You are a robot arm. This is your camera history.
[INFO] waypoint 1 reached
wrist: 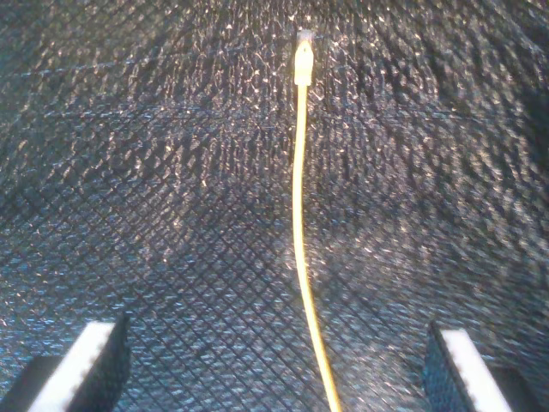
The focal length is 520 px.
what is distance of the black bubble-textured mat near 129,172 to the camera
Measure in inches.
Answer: 13.8 inches
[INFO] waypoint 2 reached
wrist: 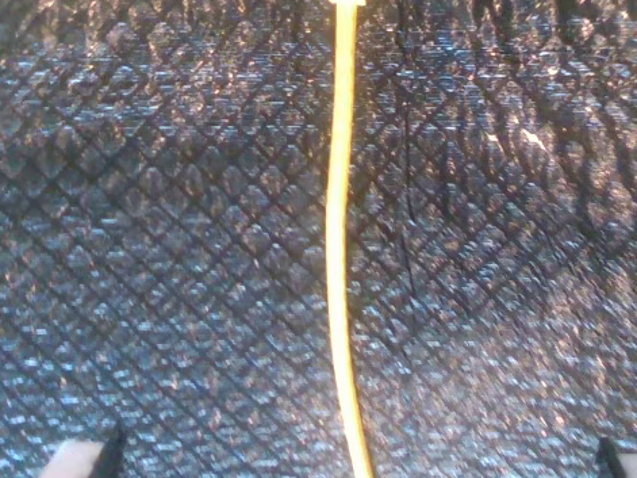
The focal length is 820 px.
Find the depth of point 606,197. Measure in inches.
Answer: 10.0 inches
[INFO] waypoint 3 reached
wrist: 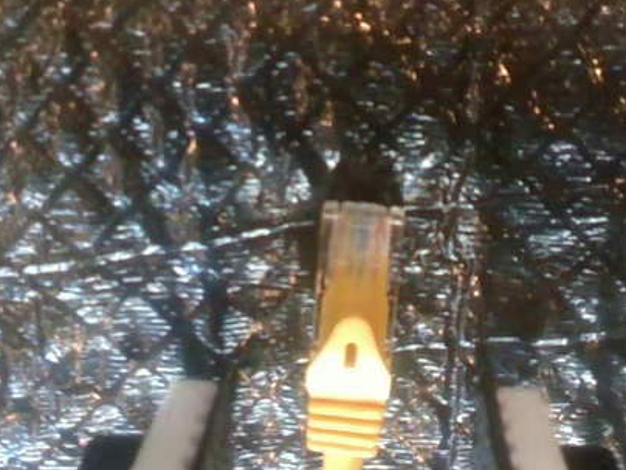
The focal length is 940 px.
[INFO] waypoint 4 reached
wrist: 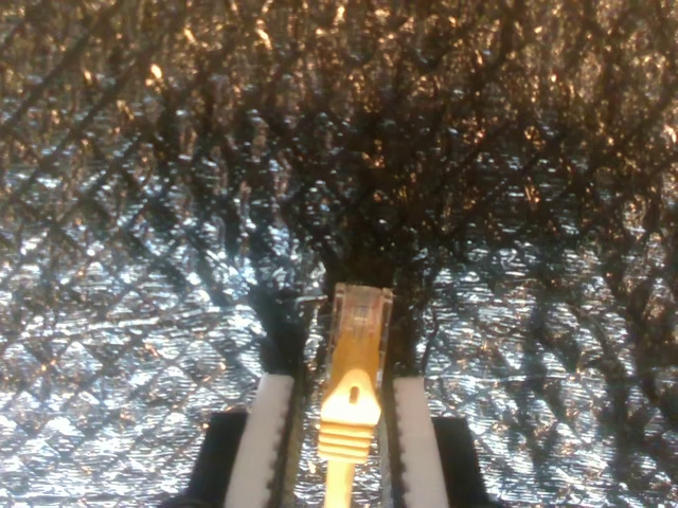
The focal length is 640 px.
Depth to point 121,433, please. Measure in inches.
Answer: 5.7 inches
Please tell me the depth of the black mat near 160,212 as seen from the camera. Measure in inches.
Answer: 4.8 inches
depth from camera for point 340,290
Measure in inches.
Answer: 5.1 inches
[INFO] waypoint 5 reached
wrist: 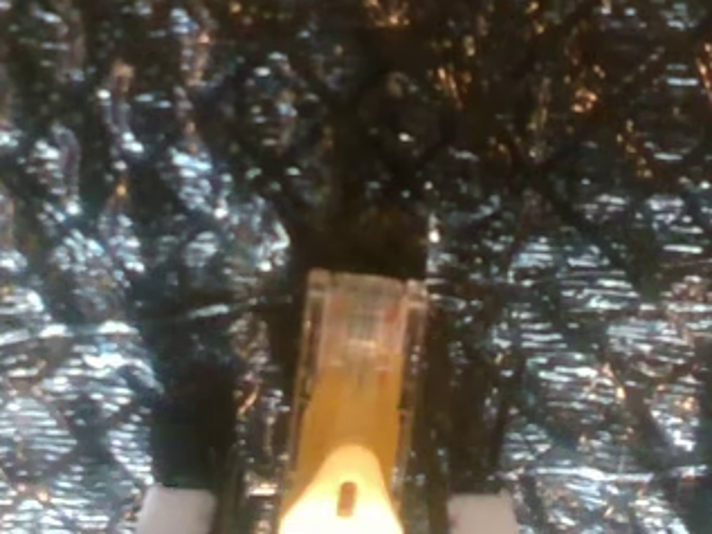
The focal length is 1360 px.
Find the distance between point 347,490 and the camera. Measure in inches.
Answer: 5.1 inches
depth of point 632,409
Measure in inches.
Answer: 5.6 inches
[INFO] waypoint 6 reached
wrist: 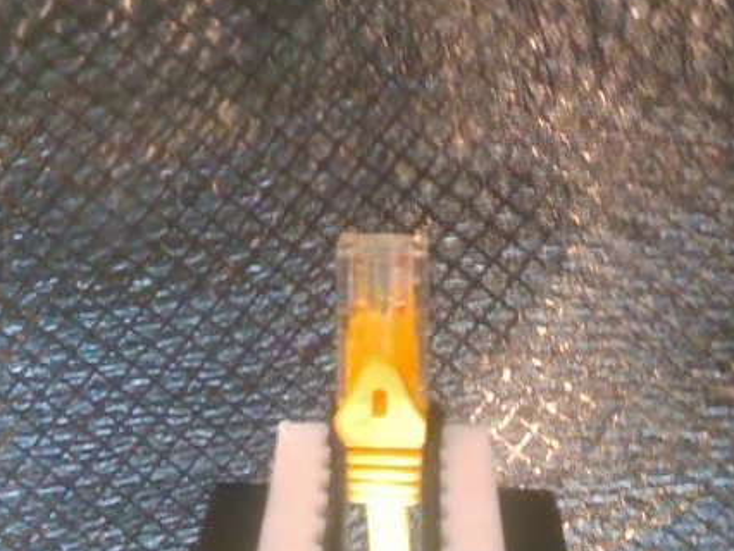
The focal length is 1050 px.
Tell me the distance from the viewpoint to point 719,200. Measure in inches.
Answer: 13.1 inches
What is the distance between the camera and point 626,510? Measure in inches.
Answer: 13.5 inches
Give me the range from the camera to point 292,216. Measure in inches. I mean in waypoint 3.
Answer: 5.4 inches
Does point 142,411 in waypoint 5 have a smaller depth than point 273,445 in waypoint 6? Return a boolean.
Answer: true
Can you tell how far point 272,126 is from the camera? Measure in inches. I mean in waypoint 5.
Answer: 5.0 inches
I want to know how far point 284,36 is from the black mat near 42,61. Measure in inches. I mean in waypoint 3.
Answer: 1.3 inches
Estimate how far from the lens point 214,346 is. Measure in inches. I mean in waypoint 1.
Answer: 13.2 inches
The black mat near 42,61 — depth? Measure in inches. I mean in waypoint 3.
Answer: 5.0 inches
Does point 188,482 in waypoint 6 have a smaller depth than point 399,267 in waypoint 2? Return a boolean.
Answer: false
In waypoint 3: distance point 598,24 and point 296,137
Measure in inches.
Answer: 1.7 inches
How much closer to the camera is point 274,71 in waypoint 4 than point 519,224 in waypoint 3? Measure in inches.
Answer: 0.9 inches
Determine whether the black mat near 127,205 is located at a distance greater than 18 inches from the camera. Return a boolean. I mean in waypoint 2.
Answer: false
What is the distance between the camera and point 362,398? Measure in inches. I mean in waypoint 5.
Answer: 5.1 inches
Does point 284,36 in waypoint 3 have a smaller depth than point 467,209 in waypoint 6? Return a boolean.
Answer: true
